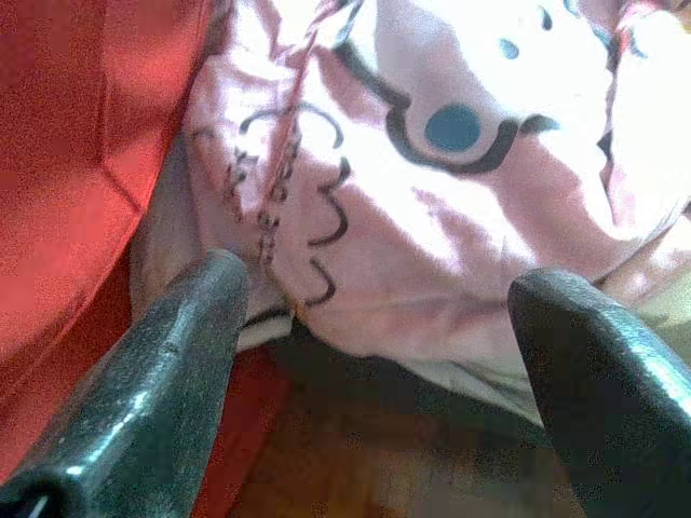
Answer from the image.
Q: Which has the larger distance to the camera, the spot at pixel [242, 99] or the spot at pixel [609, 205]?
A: spot at pixel [242, 99]
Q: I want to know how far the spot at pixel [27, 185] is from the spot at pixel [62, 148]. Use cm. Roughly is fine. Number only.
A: 2
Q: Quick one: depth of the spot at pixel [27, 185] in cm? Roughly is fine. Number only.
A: 17
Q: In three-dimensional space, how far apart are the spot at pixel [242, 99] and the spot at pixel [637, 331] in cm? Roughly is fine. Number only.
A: 24
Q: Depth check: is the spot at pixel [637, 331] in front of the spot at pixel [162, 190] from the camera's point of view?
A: yes
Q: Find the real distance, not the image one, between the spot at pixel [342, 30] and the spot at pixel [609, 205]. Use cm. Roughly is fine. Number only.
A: 17
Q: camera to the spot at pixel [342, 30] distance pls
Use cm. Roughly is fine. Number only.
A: 24
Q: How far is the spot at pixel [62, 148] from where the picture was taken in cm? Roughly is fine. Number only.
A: 18
